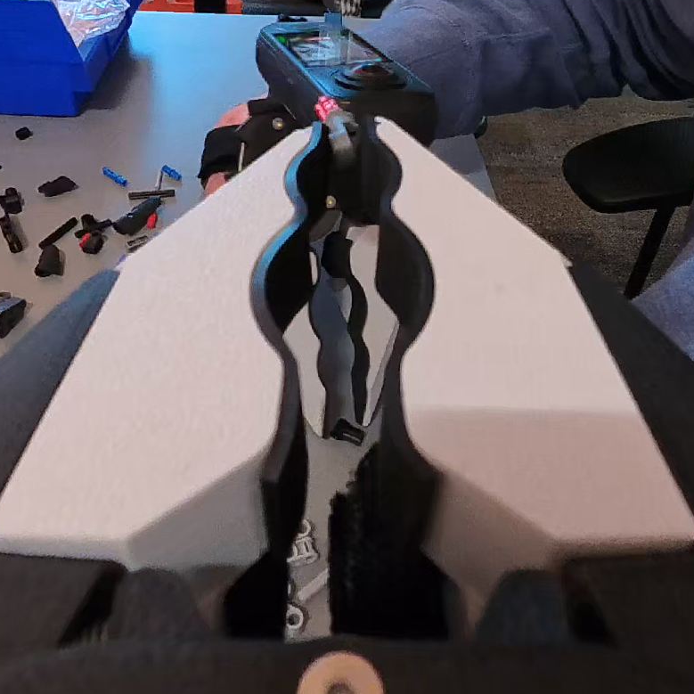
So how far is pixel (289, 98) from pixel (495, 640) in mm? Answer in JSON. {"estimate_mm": 242}
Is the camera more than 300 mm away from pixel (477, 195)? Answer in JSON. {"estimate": false}
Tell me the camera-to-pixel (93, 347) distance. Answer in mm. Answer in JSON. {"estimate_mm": 85}
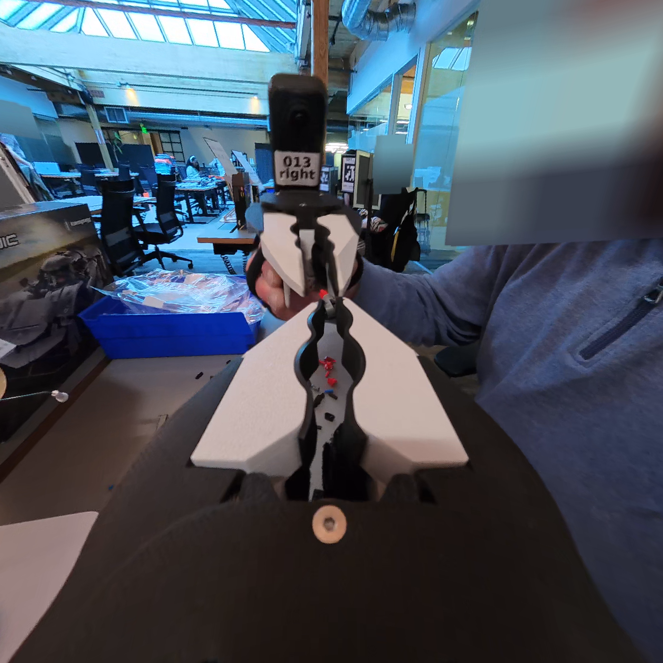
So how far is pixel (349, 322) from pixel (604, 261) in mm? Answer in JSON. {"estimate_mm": 297}
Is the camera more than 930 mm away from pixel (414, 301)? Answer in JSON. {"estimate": false}
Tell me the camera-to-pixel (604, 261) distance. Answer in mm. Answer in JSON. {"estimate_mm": 263}
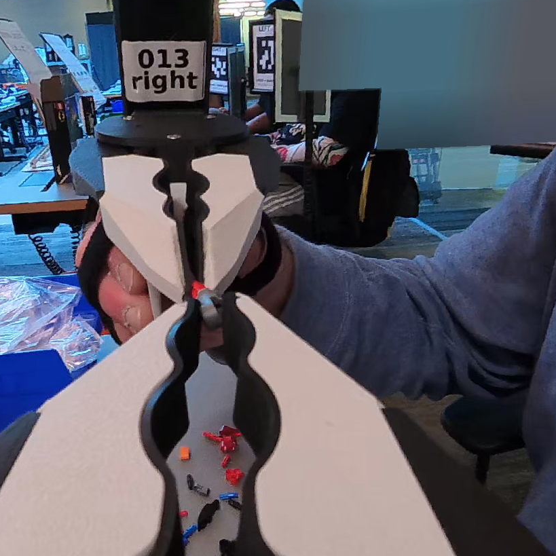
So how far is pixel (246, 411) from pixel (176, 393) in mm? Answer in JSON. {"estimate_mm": 14}
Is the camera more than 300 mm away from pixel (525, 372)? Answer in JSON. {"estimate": true}
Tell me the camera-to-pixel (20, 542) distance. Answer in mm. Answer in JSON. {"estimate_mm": 63}
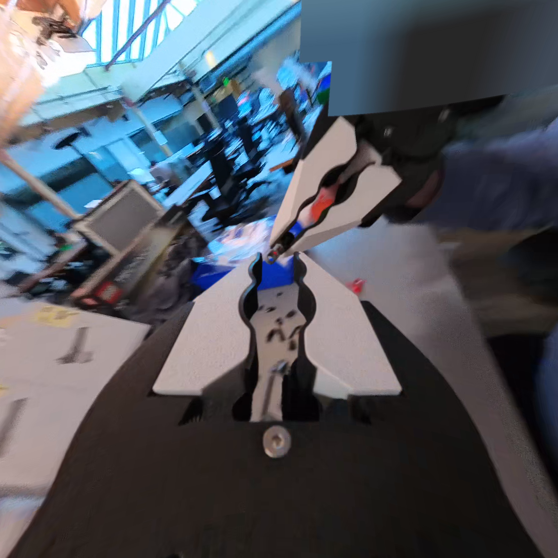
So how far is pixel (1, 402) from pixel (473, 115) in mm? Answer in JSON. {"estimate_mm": 3299}
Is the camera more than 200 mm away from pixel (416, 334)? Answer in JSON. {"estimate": true}
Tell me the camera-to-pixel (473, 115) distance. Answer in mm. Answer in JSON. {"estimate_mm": 2164}
